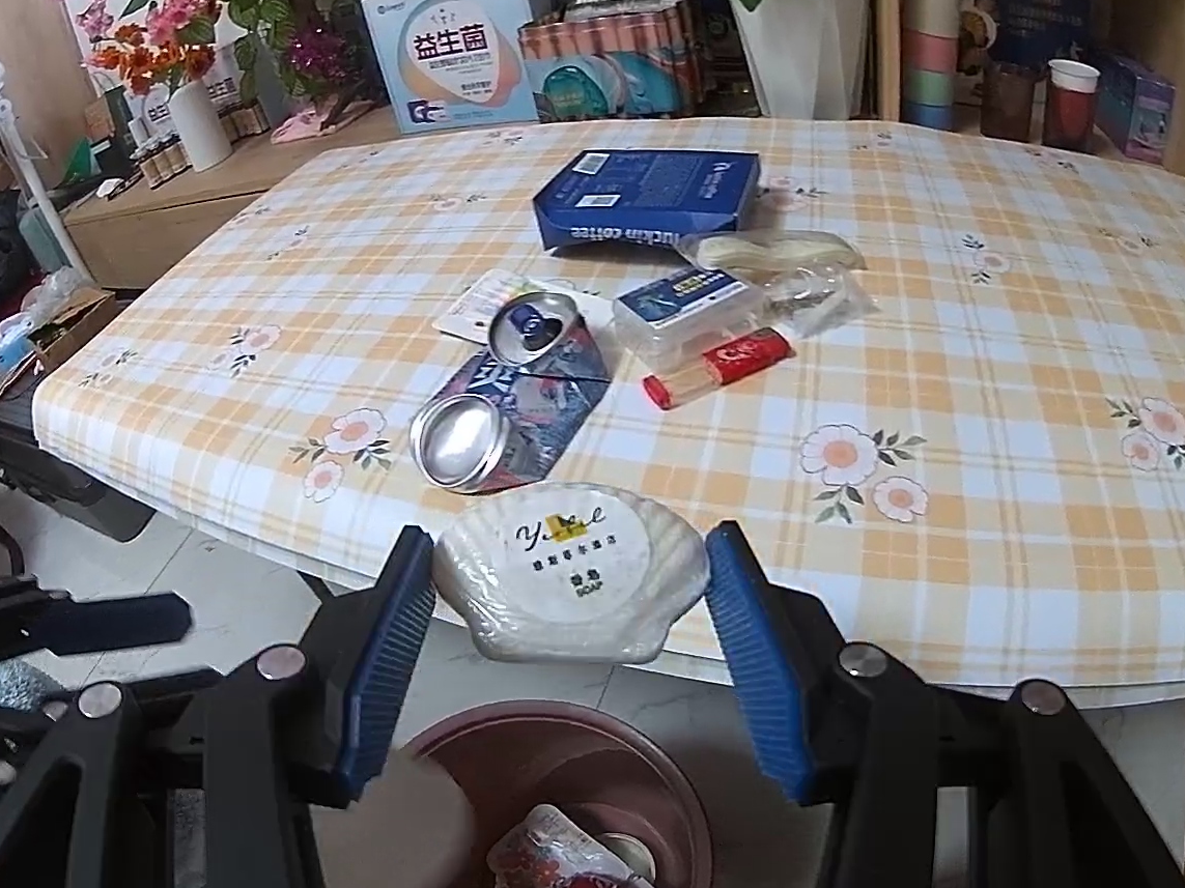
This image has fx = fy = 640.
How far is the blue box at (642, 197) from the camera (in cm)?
46.0
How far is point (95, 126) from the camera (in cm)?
148.1
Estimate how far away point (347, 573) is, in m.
0.317
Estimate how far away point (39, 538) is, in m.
1.052
